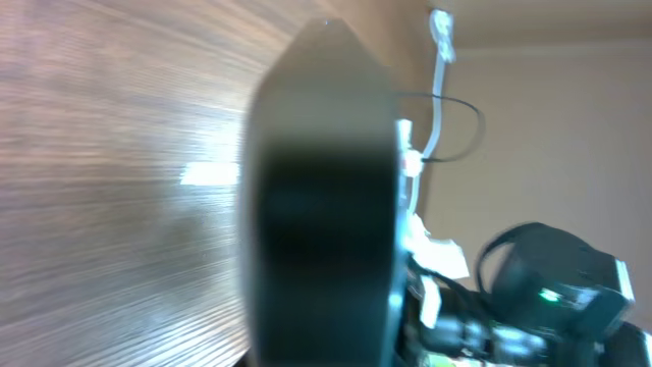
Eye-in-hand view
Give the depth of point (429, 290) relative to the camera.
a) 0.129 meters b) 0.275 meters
b)
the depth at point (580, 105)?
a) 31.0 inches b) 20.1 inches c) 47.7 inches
a)
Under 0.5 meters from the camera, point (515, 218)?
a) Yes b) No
b)
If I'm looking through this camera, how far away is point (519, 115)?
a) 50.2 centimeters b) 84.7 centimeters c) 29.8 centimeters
b)
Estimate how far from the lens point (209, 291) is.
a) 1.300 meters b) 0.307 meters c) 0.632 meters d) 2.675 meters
b)
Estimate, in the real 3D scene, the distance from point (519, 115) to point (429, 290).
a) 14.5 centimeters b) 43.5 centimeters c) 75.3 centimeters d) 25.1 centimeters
c)
